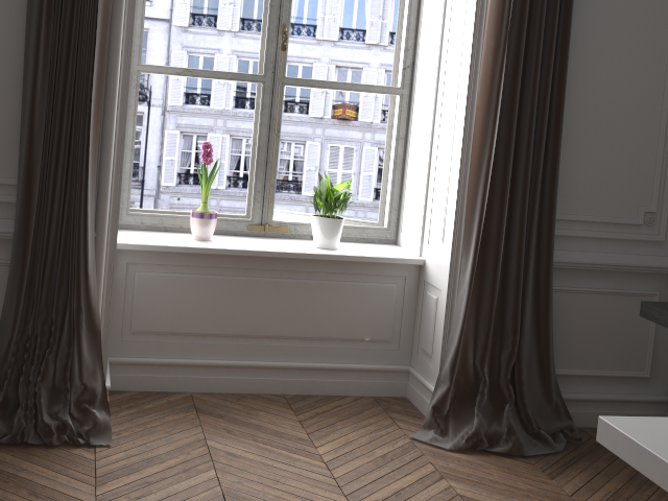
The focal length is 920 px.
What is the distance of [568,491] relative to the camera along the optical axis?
3.74 metres

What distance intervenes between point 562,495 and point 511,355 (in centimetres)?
65

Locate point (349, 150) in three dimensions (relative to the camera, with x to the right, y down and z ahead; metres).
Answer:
(0.12, -0.82, 7.58)

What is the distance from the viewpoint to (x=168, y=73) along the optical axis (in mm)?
4377

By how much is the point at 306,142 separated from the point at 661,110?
3.64 meters

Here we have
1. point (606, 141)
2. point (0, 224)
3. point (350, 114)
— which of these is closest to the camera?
point (0, 224)

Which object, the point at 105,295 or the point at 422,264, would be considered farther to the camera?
the point at 422,264

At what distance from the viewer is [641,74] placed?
4296mm

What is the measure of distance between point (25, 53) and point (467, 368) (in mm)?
2301

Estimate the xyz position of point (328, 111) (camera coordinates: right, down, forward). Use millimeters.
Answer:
(-45, -1140, 7508)

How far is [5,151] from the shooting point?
3.63 metres

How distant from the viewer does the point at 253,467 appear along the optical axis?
11.8 ft

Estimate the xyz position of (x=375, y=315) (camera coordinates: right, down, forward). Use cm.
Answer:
(20, 31, 455)

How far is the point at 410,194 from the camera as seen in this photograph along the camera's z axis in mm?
4683

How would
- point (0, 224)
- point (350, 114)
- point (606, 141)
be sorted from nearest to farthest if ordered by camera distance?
1. point (0, 224)
2. point (606, 141)
3. point (350, 114)

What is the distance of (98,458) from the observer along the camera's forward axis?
351 cm

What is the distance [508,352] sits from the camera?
4.15m

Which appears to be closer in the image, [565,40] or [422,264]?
[565,40]

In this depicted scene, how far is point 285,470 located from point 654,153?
88.4 inches

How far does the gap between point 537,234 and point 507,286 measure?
270 millimetres

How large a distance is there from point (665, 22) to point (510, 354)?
168 cm

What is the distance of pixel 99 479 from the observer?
3.34 meters
